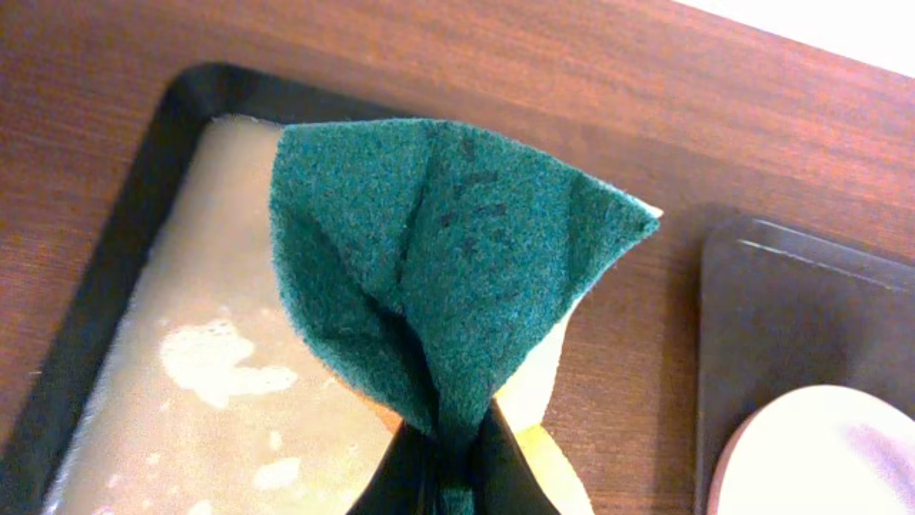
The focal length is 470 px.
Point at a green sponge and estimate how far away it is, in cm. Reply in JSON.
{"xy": [449, 235], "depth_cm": 9.1}
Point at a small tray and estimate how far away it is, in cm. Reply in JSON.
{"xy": [808, 301], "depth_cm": 32.1}
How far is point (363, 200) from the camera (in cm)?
9.1
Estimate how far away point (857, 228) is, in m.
0.355
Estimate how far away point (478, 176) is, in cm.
9.2
